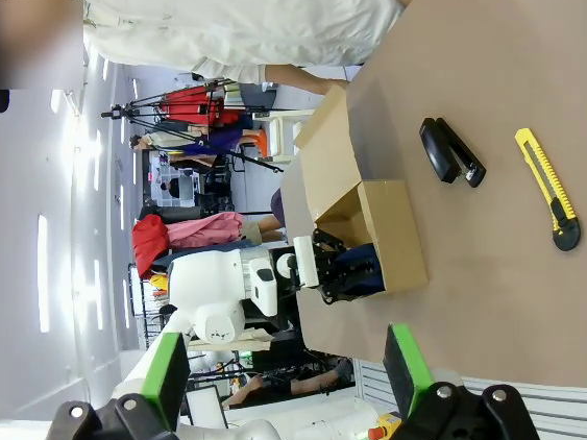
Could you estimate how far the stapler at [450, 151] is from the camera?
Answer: 45 cm
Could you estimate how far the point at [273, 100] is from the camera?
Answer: 437 cm
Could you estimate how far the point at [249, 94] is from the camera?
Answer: 428 cm
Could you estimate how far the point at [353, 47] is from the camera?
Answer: 75 cm
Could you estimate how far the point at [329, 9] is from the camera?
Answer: 66 cm
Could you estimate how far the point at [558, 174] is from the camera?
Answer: 34 cm
